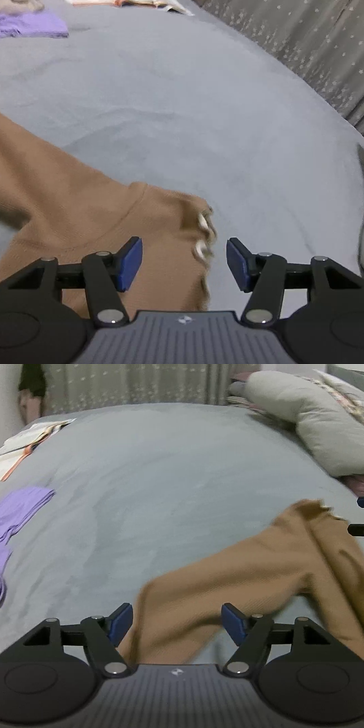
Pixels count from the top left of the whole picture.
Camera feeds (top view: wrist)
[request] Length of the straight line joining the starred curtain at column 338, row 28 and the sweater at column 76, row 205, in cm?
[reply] ~219.9 cm
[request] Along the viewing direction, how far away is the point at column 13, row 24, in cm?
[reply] 38.1 cm from the camera.
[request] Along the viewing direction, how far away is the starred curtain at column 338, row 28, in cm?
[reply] The starred curtain at column 338, row 28 sits about 144.5 cm away.
